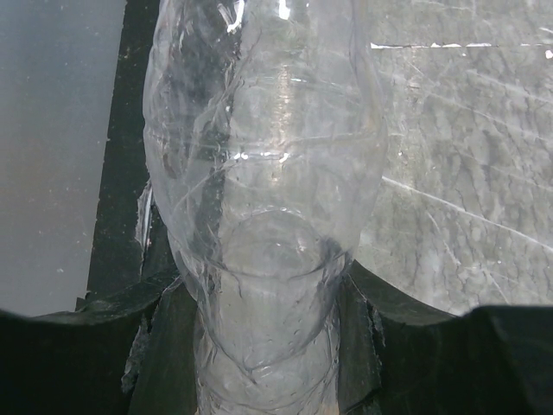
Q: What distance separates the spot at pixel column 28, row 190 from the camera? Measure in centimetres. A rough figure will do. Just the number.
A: 33
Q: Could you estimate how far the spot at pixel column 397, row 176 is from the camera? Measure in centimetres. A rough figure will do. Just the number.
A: 27
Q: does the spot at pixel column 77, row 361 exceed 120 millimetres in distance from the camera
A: No.
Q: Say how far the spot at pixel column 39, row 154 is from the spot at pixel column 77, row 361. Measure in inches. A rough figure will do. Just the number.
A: 14
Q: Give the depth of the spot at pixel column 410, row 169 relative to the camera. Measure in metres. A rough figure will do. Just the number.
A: 0.27
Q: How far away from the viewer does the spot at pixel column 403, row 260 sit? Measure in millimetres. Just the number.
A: 262
